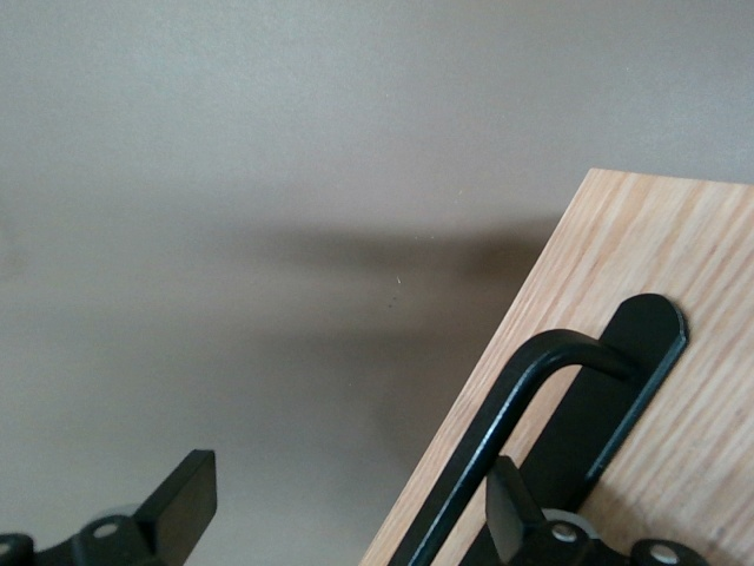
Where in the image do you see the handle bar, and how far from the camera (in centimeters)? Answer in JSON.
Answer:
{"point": [495, 436], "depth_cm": 13}
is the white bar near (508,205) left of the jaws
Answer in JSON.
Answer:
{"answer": null}
